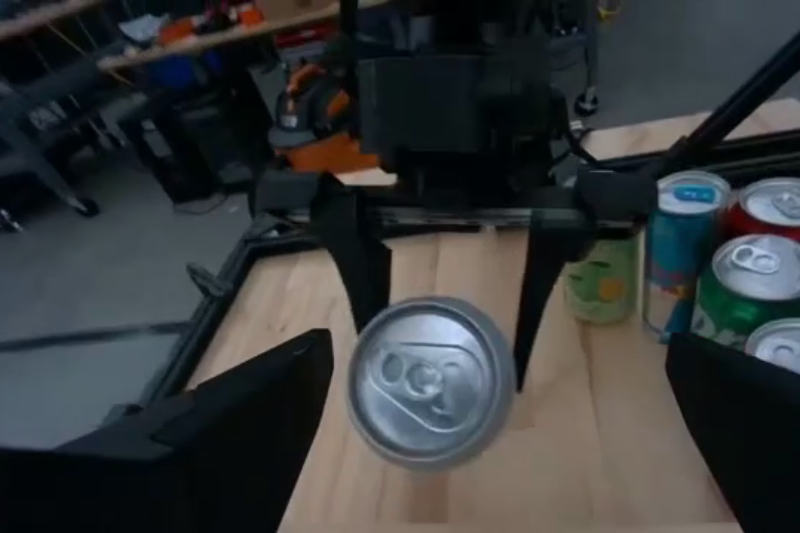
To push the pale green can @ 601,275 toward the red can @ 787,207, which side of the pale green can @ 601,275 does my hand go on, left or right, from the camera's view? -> left
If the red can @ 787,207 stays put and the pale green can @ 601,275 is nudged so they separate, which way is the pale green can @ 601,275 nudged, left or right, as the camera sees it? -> left
